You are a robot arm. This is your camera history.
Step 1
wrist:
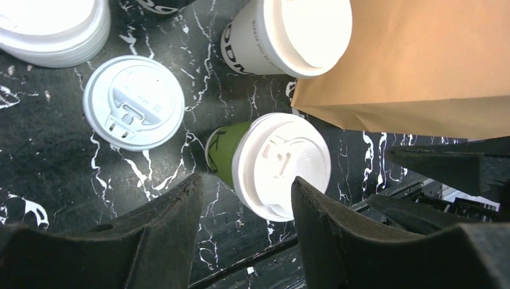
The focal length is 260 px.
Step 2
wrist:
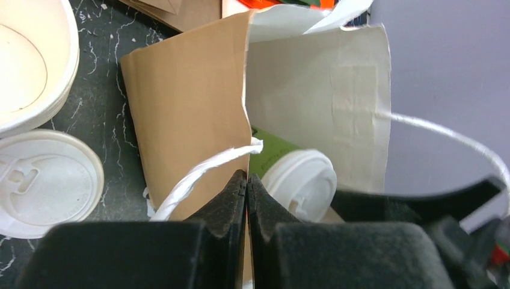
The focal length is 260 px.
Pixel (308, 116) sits 11 in from the camera.
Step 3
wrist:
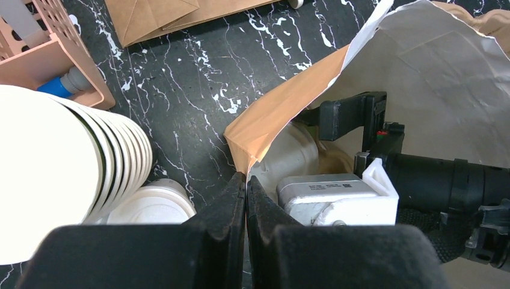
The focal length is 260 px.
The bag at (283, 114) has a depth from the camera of 6 in.
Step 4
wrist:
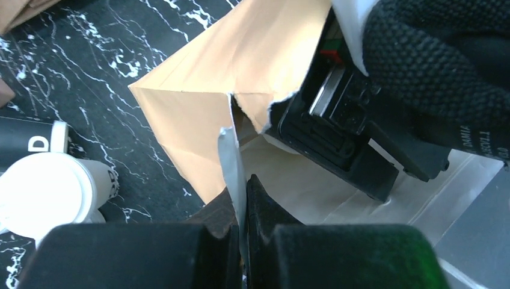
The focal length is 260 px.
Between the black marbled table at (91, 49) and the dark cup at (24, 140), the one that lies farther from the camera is the black marbled table.
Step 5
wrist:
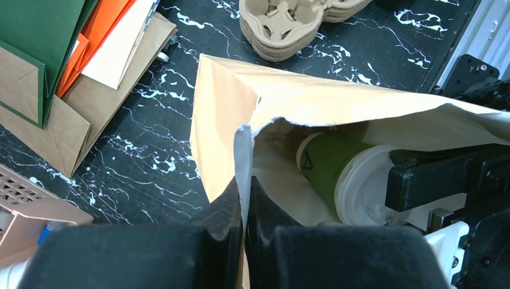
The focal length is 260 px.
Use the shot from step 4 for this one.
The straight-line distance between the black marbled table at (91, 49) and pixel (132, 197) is 9 in.
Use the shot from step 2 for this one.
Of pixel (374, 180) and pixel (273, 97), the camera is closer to pixel (374, 180).
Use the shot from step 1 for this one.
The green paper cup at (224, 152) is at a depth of 9 in.
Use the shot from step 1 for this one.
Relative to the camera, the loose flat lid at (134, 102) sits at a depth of 9 in.
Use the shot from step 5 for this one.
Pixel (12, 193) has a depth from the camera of 16 in.
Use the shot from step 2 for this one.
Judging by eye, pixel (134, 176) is 14 in from the camera.
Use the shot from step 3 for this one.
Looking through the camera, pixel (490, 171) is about 6 in away.
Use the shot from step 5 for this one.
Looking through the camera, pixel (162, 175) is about 18 in away.
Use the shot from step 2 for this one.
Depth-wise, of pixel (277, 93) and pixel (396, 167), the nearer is pixel (277, 93).
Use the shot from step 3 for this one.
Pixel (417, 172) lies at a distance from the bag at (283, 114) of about 3 in.
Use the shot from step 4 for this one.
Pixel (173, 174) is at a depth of 15 in.
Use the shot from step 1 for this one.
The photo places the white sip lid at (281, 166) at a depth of 8 in.
